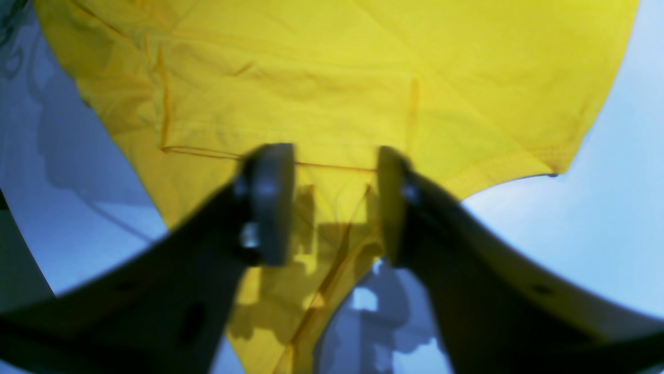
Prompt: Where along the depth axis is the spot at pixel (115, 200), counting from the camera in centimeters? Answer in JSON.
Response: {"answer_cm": 24.7}

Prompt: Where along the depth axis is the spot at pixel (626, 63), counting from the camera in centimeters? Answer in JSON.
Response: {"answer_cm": 15.3}

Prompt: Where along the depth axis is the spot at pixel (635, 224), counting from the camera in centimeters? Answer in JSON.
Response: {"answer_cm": 14.2}

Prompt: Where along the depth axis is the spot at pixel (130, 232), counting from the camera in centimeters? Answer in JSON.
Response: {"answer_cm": 23.8}

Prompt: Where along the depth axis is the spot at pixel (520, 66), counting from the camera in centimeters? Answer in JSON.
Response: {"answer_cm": 16.7}

